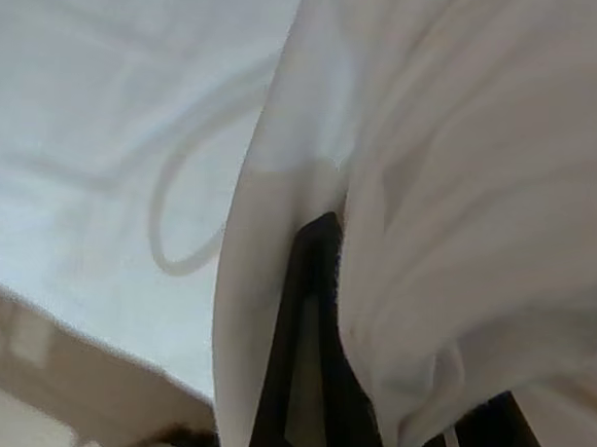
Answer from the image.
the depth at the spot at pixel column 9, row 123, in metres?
roughly 0.338 m
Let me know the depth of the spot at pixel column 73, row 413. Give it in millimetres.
roughly 1085 mm
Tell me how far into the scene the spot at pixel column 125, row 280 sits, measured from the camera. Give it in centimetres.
roughly 31.2 cm
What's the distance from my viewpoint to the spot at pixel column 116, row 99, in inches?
roughly 12.0 in
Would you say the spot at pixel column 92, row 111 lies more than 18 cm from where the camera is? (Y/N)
Y
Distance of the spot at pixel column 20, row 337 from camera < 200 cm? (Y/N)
Y
